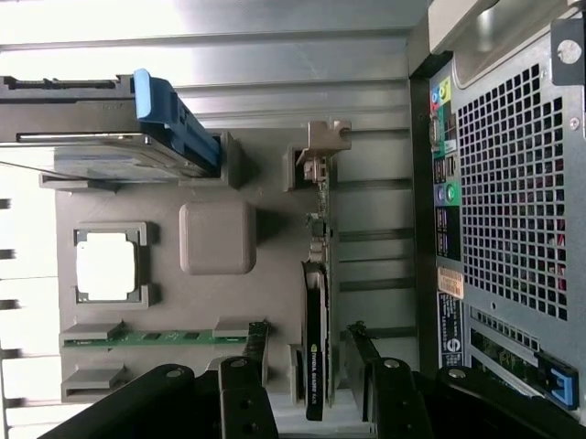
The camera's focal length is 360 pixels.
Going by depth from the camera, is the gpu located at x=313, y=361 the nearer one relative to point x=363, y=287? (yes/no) yes
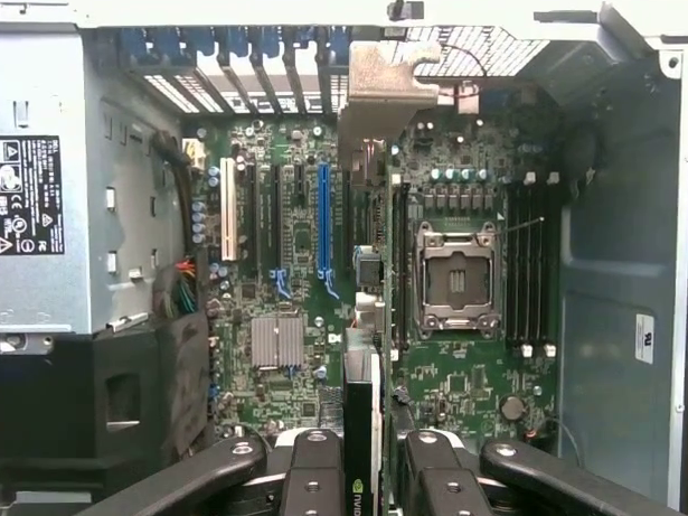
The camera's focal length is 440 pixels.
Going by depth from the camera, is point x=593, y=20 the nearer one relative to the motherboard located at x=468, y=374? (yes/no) yes
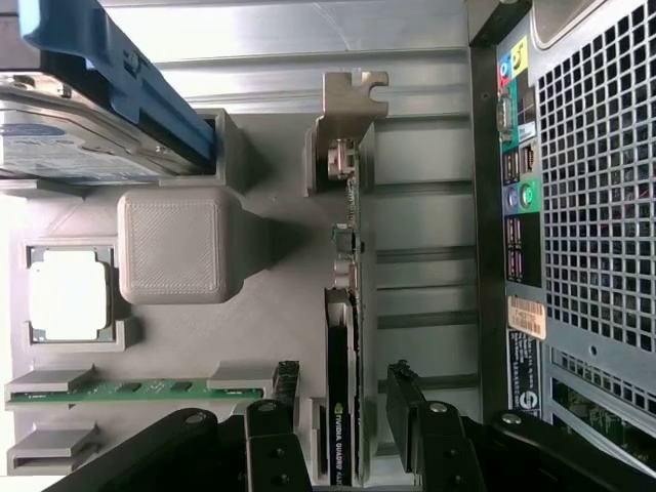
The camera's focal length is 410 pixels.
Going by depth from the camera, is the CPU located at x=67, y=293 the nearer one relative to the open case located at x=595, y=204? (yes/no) no
